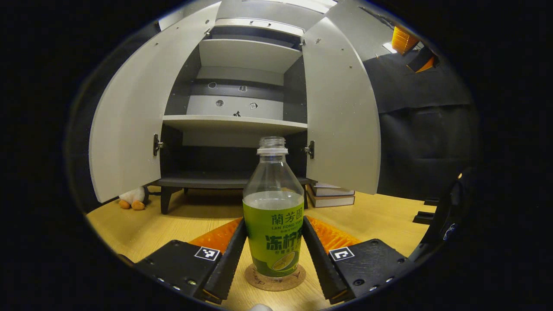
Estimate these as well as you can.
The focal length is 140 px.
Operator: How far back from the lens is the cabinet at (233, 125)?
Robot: 15.5 in
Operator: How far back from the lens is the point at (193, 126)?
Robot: 15.0 in
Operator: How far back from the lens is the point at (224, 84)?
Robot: 22.3 in
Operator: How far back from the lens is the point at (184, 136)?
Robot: 19.1 in
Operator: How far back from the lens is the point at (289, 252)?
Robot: 4.2 in
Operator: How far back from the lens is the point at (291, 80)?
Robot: 22.9 in
